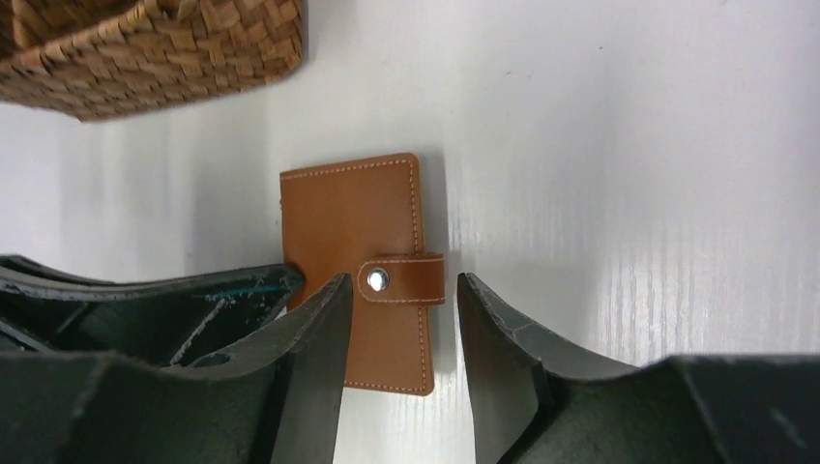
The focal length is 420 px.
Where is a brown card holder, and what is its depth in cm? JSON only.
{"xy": [351, 202], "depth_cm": 18.7}
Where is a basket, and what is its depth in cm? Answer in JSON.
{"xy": [106, 58], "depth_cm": 17.7}
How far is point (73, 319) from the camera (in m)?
0.15
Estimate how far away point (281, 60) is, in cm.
20.3
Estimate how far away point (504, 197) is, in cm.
17.7
